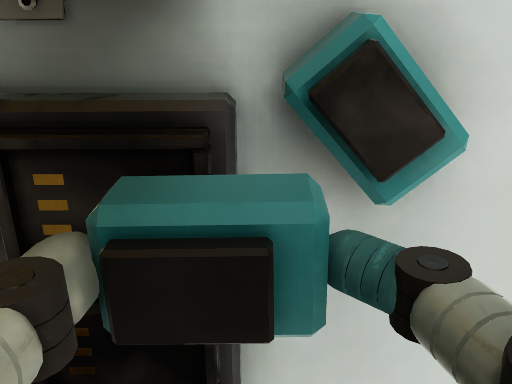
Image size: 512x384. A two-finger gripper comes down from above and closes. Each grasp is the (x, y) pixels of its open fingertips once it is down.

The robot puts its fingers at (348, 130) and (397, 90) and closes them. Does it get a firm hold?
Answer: No

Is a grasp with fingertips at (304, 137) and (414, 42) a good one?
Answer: Yes

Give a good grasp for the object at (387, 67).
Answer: [[312, 159], [438, 58]]

